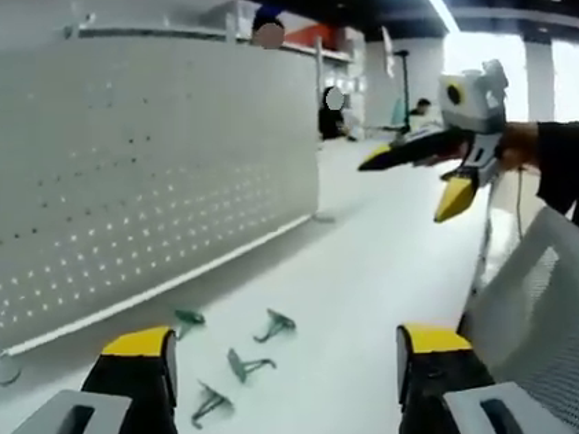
what is distance between the pegboard at pixel (113, 181) and the hooks at pixel (237, 364)
Measure in centimeters.
Answer: 26.6
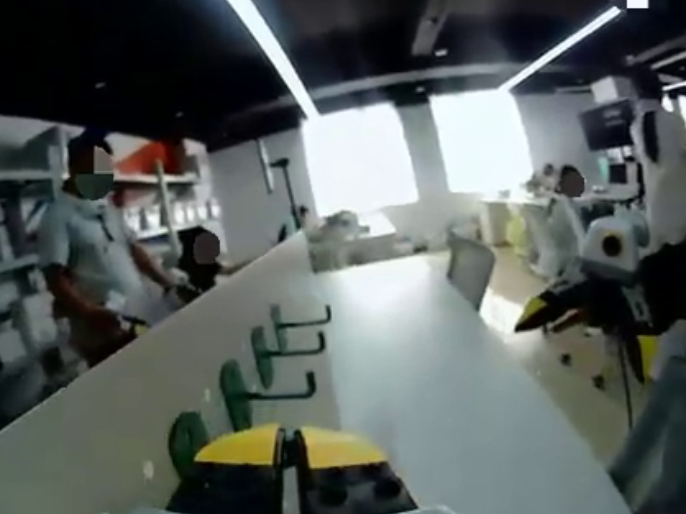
what is distance between the white perforated mounting plate at pixel (64, 454) and the long white table at pixel (442, 386)
Measure in centimeters.
Answer: 70.8
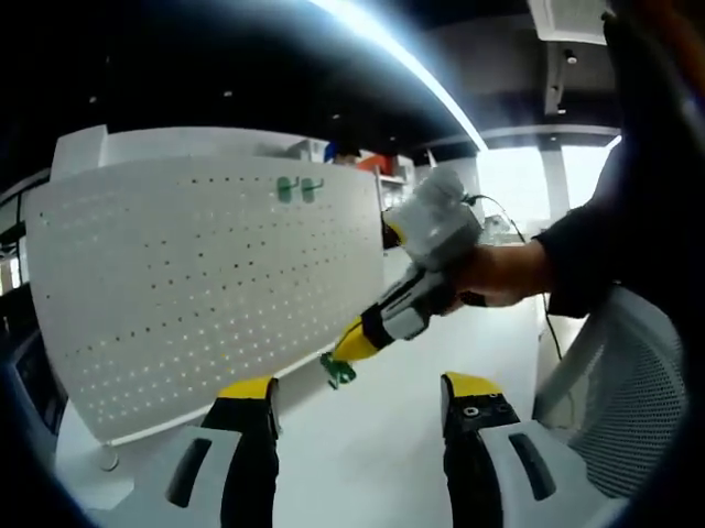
what is distance between the green hook at pixel (337, 372) and the pegboard at pixel (165, 286)
Measure in centimeters.
Answer: 24.1
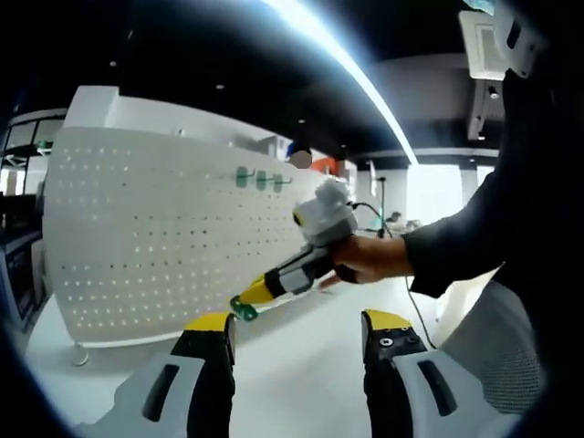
what is distance between the spot at pixel (335, 74) and the white tabletop at pixel (300, 366)
Measure in centimeters.
Answer: 294.7
